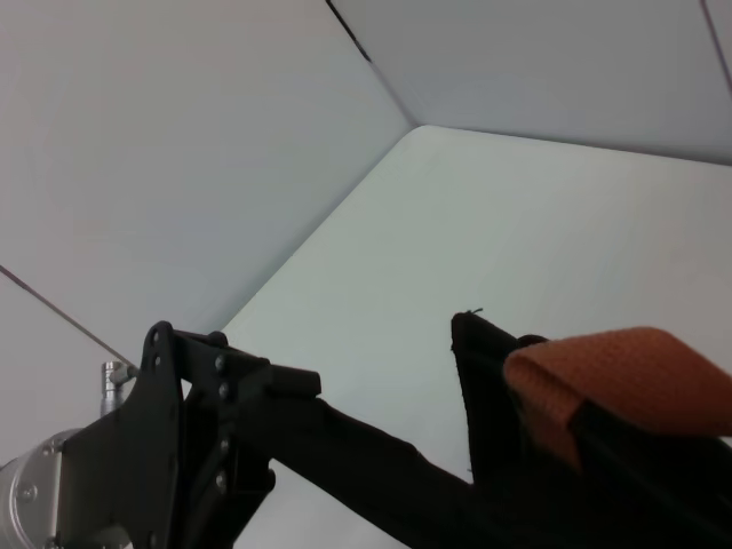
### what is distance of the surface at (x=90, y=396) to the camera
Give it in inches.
approximately 27.7in

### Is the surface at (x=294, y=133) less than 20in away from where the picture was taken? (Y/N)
N

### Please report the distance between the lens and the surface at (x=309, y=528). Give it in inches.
approximately 19.4in

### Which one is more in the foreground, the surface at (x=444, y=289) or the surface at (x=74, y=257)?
the surface at (x=444, y=289)

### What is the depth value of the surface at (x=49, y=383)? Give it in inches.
approximately 26.7in

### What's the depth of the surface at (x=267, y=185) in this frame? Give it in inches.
approximately 29.2in

